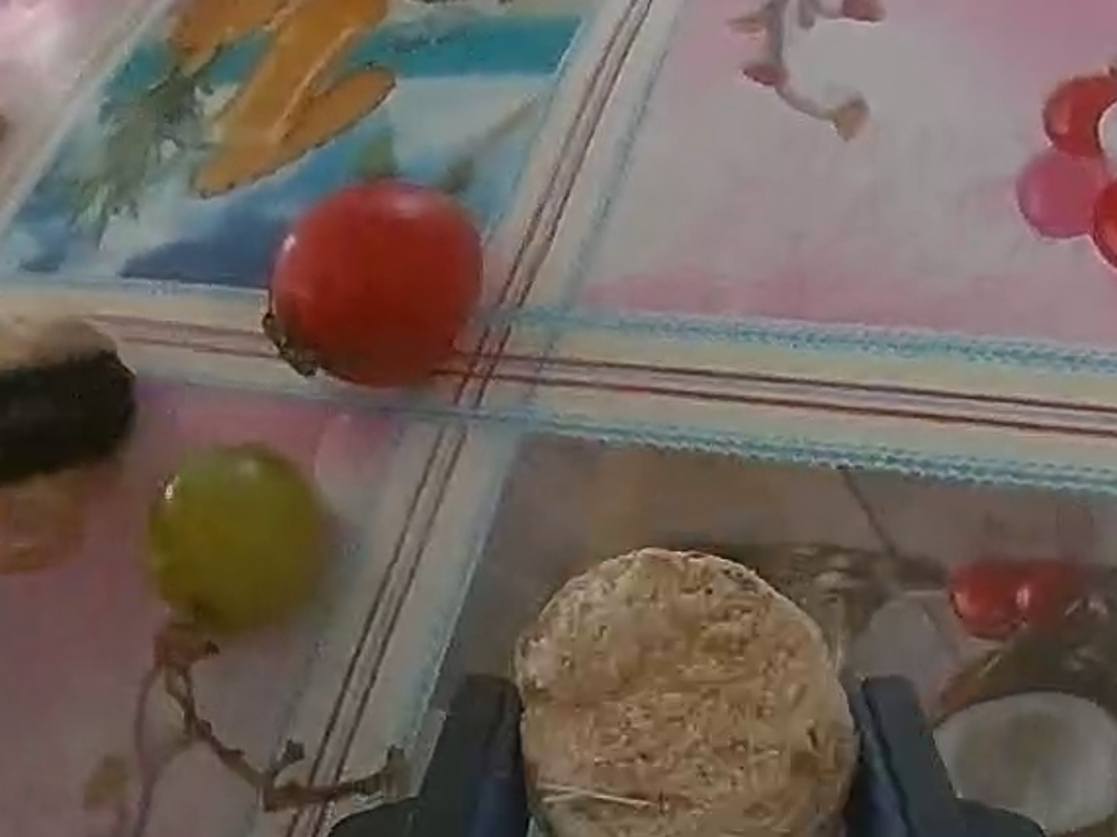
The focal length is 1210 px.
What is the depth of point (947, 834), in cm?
8.7
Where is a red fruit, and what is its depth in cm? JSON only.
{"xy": [382, 270], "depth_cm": 17.0}
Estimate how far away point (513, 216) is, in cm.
20.2
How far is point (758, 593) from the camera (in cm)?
11.1
